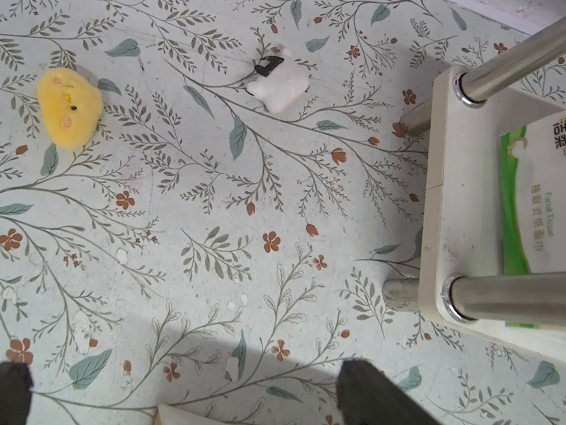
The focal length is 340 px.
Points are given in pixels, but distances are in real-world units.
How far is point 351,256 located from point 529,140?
0.143m

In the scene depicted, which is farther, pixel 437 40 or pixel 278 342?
pixel 437 40

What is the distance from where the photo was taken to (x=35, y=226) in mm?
225

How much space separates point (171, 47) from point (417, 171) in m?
0.257

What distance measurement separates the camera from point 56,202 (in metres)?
0.233

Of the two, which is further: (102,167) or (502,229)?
(502,229)

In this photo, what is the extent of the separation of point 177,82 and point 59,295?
19.3cm

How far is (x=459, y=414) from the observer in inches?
13.12

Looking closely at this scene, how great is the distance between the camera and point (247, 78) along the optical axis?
31.8cm

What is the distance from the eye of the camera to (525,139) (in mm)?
291

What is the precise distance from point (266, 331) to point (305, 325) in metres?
0.033

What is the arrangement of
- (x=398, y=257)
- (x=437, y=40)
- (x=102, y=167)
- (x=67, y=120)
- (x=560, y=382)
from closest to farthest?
(x=67, y=120) < (x=102, y=167) < (x=398, y=257) < (x=560, y=382) < (x=437, y=40)

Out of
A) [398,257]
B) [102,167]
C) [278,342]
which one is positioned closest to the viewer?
[102,167]

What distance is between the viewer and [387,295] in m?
0.325

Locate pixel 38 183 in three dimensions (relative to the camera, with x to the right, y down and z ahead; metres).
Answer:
(-0.190, -0.020, 0.230)

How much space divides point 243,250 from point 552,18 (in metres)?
0.461

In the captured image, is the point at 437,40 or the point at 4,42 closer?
the point at 4,42

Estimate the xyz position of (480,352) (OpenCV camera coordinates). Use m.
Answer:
(0.157, 0.108, 0.353)

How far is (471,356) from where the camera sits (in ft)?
1.145

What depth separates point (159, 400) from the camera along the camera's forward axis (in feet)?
0.794

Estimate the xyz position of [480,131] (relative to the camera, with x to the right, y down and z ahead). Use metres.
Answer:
(0.145, -0.061, 0.311)

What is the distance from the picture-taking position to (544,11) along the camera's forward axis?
47.6 cm

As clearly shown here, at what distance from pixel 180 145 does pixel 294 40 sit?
15.9 cm
